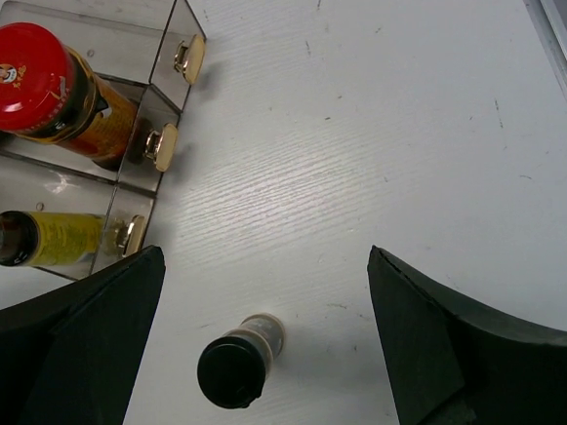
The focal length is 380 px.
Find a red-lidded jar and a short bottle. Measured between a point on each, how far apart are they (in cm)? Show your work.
Red-lidded jar: pixel (34, 91), depth ≈ 21.5 cm
Short bottle: pixel (236, 362), depth ≈ 22.1 cm
Offset across the image ≈ 19.3 cm
Depth offset = 22.1 − 21.5 = 0.6 cm
Total distance = √(offset across the image² + depth offset²) = √(19.3² + 0.6²) = 19.3 cm
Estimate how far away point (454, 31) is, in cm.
33.0
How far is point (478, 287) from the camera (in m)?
0.307
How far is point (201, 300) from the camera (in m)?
0.333
